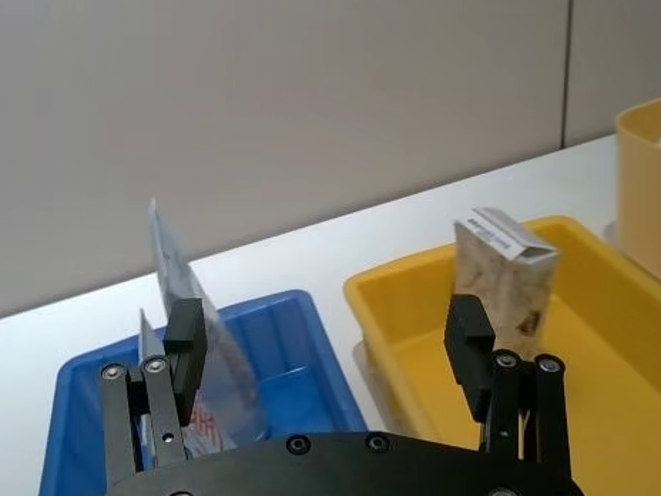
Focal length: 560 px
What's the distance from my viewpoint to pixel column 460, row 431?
37.2 centimetres
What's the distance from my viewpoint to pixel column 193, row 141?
51.7 centimetres
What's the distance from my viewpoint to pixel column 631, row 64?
68.7 centimetres
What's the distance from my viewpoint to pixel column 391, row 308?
43.0 centimetres
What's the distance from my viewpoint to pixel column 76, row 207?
50.1 centimetres
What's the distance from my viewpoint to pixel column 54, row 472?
32.1 centimetres
